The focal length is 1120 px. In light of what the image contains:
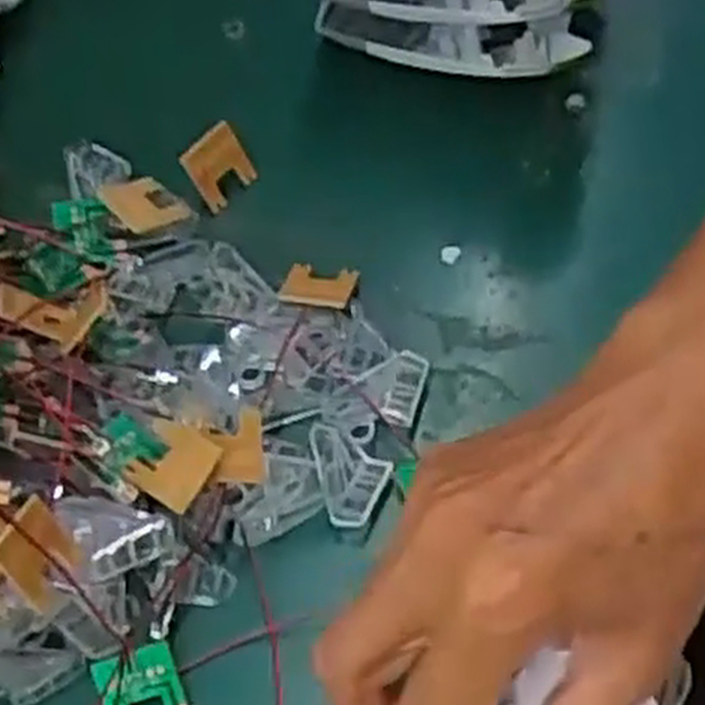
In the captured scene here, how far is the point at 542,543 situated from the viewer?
0.256 metres

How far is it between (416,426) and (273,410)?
50 mm

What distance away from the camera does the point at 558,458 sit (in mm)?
272

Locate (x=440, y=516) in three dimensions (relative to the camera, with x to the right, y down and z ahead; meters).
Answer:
(0.021, 0.040, 0.267)

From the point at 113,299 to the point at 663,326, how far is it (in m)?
0.209

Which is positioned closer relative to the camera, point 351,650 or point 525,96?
point 351,650

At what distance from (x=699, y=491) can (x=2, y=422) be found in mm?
207

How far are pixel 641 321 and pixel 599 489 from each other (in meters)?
0.053

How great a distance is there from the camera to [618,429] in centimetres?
27.4

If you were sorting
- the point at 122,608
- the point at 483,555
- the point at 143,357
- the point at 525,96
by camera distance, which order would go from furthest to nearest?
1. the point at 525,96
2. the point at 143,357
3. the point at 122,608
4. the point at 483,555

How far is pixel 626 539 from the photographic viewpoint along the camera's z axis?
0.260 meters

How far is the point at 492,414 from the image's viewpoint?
15.32 inches

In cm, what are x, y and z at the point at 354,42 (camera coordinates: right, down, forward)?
(0.1, -12.4, 47.3)

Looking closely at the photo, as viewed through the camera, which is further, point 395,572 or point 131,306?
point 131,306

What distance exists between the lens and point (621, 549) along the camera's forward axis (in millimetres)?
259

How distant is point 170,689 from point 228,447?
7.8cm

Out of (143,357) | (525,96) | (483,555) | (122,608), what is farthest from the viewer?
(525,96)

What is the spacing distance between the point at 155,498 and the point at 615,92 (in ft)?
0.856

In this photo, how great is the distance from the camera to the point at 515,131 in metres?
0.473

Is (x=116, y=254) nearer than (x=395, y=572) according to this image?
No

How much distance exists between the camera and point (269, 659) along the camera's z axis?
0.344 m

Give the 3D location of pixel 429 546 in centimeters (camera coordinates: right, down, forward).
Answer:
(1.9, 4.7, 26.5)

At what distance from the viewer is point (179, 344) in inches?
16.16
